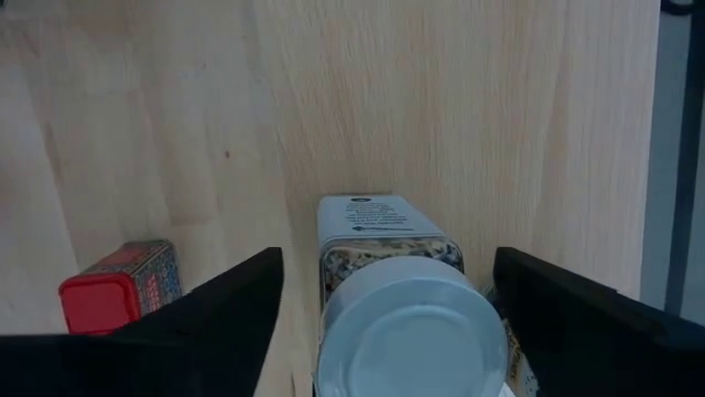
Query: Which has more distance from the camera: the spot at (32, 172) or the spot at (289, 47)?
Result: From the camera's viewpoint, the farther of the spot at (289, 47) and the spot at (32, 172) is the spot at (32, 172).
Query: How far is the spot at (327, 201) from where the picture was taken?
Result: The estimated depth of the spot at (327, 201) from the camera is 17.0 cm.
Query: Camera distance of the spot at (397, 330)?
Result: Measured from the camera, the spot at (397, 330) is 7.6 cm away.
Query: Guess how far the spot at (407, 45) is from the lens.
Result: The scene depth at the spot at (407, 45) is 16.8 cm.
